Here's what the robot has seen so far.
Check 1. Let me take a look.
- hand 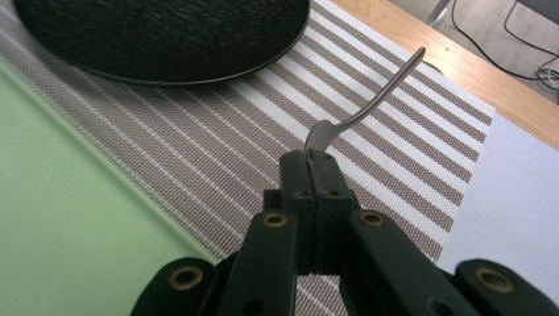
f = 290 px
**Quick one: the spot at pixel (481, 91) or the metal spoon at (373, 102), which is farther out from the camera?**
The spot at pixel (481, 91).

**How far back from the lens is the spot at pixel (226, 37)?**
21.0 centimetres.

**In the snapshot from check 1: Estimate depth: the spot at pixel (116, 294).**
13.1 centimetres.

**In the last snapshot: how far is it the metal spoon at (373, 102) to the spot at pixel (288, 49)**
7.5 centimetres.

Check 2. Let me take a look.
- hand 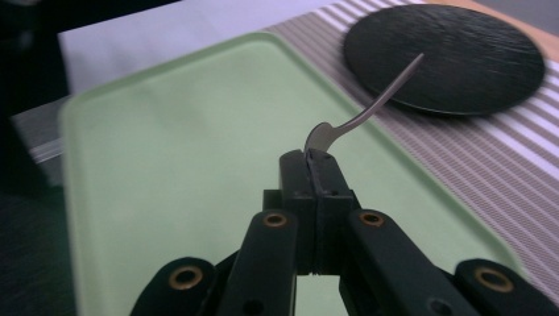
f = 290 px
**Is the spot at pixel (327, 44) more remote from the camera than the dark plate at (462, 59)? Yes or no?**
Yes.

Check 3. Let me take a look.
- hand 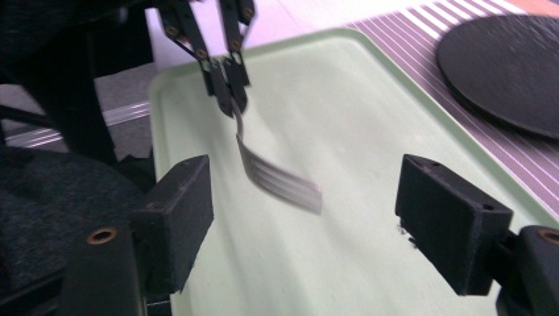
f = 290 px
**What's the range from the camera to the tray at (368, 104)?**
29.3 centimetres.

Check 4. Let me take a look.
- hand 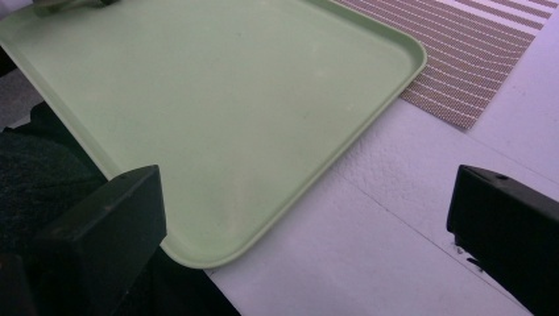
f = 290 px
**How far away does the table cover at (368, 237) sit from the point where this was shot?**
18.1 centimetres.

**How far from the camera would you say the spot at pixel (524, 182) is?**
19.5 centimetres.

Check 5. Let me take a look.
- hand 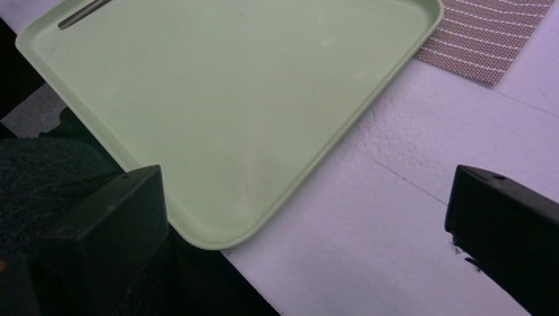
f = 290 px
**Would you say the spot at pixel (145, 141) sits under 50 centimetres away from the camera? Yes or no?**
Yes.

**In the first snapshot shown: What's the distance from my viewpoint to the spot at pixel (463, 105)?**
23.9 centimetres.

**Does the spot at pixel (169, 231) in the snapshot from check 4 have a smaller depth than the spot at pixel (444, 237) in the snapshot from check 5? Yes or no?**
No.

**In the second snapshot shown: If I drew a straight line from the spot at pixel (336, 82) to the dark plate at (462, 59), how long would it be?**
14.4 centimetres.

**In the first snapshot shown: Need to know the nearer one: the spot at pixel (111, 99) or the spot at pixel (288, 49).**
The spot at pixel (111, 99).

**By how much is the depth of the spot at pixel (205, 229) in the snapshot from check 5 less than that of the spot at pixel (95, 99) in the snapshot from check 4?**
6.8 centimetres.

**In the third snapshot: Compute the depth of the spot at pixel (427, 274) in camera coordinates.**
19.3 centimetres.

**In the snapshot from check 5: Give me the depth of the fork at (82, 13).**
33.9 centimetres.

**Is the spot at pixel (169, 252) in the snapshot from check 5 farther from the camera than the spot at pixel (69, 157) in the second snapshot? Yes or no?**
No.

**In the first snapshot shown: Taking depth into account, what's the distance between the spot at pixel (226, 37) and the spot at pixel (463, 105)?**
20.2 centimetres.

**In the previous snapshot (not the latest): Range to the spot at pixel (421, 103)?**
23.4 centimetres.

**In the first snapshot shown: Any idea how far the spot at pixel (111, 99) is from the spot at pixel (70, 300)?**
11.6 centimetres.

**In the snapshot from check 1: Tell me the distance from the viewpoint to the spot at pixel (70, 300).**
12.7 centimetres.

